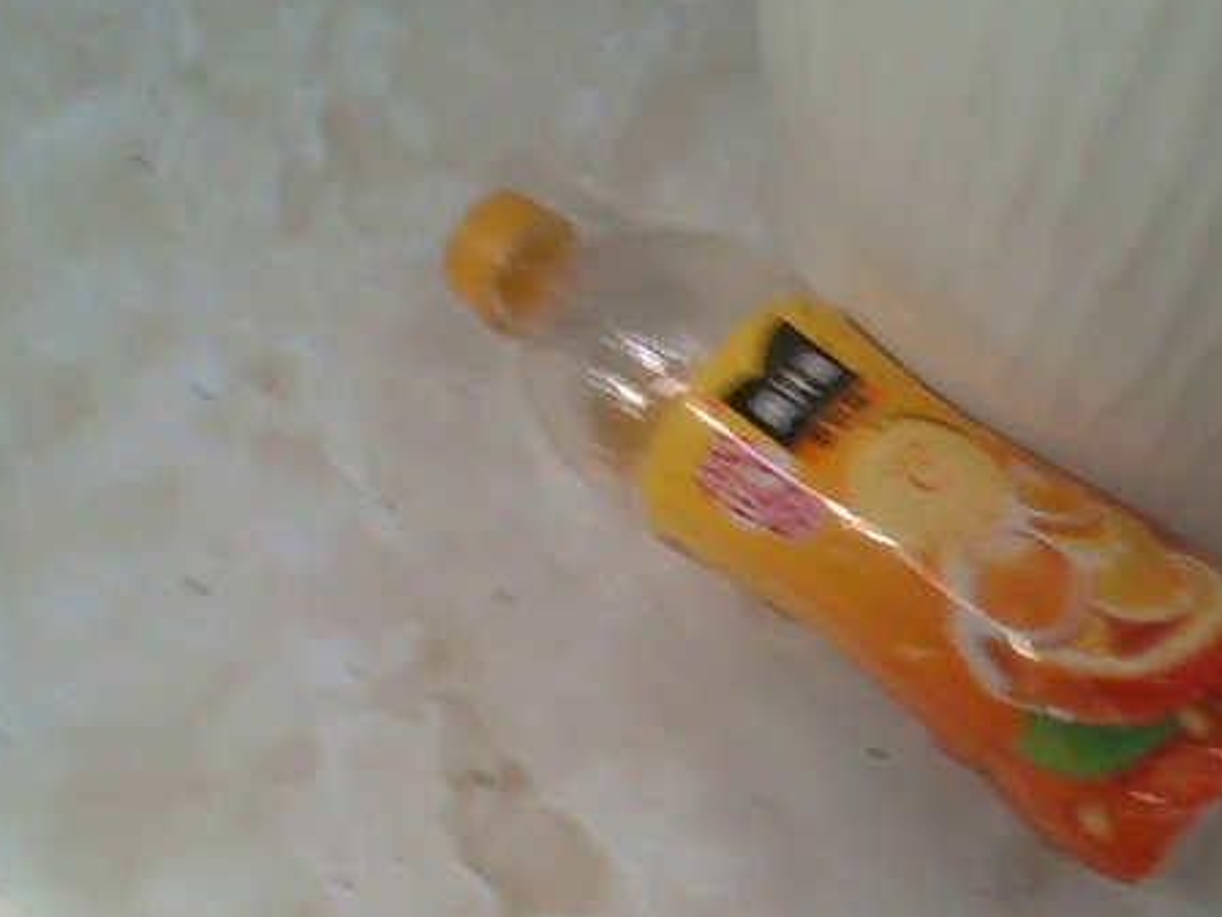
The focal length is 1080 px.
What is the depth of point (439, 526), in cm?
26.7
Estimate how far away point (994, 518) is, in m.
0.196
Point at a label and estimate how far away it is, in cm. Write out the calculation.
Pixel: (1087, 662)
Opposite edges: (888, 687), (1058, 471)
Apparent span = sqrt((1058 - 888)^2 + (687 - 471)^2) = 275 px
True span ≈ 5.2 cm
Depth = focal length * true span / apparent span = 1080 * 5.2 / 275 = 20.4 cm
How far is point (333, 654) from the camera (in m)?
0.254
